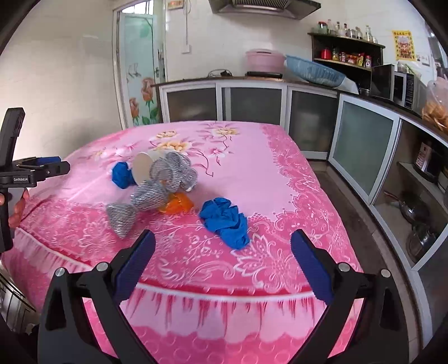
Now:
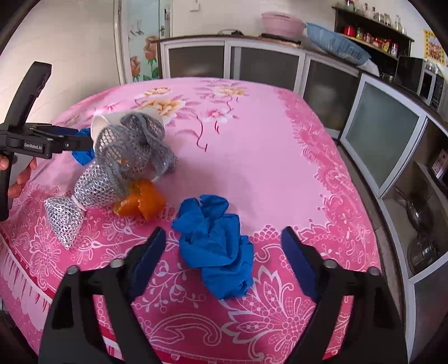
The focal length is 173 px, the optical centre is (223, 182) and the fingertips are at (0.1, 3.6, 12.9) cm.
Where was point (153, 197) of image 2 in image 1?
[187, 200]
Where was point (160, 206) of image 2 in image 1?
[190, 207]
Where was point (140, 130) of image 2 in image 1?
[178, 163]
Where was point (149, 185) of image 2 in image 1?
[183, 195]
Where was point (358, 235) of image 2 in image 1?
[321, 215]
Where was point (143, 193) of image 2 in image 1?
[180, 198]
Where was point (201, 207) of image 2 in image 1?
[215, 204]
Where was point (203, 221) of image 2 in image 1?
[217, 209]
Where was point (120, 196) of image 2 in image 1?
[165, 201]
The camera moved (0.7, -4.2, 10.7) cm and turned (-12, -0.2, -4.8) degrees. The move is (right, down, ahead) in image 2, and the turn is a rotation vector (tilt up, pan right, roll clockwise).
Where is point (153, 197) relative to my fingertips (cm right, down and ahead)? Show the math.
Same point in image 1: (187, 200)
Lens distortion: small
Without the rotation = (187, 200) rotated by (12, 0.2, 4.8) degrees = (188, 161)
Shift in y = 161 - 197 = -36 px
Pixels from centre = 161 - 182 = -21 px
Depth = (focal length * move down - pixels from centre * move ahead) / shift = (173 * (-4.2) - (-21) * 10.7) / (-36) = (-726.6 - (-224.7)) / (-36) = -501.9 / (-36) = 13.9 cm
Right of the camera ~ -6.0 cm
Down from the camera ~ 1.3 cm
From the fingertips = (right, down, depth) - fingertips = (-6.0, 1.3, 13.9) - (0.1, 3.6, 12.9) = (-6.1, -2.3, 1.0) cm
Is that point where the fingertips would close? no
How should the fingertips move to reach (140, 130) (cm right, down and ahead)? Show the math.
Same point in image 1: (178, 163)
Lens distortion: too large to triangulate
Depth ~ 11.8 cm
Right of the camera ~ -6.5 cm
Down from the camera ~ -4.0 cm
From the fingertips = (right, down, depth) - fingertips = (-6.5, -4.0, 11.8) - (0.1, 3.6, 12.9) = (-6.6, -7.6, -1.1) cm
Is that point where the fingertips would close? no
